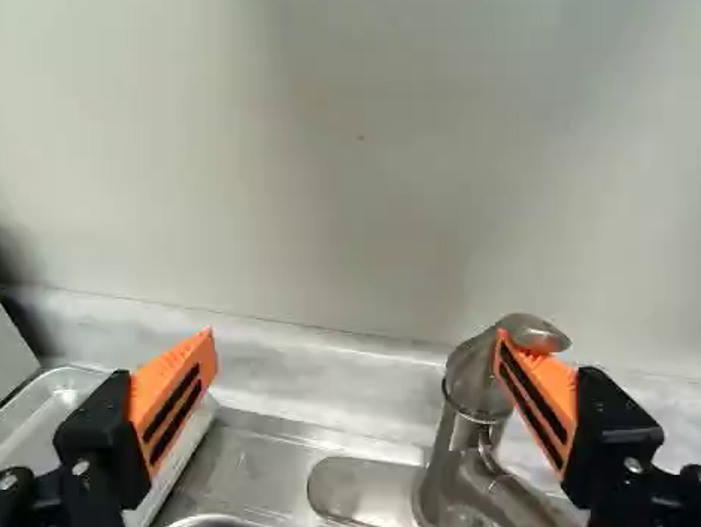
Between point 142,402 and point 546,484, the more distant from the lens is point 546,484.
In this image, the depth of the faucet @ 472,442 is roughly 235 millimetres.
In camera coordinates, point 424,400 has a depth of 371 millimetres.
Of point 700,226 and point 355,468, nearest the camera position is point 700,226.
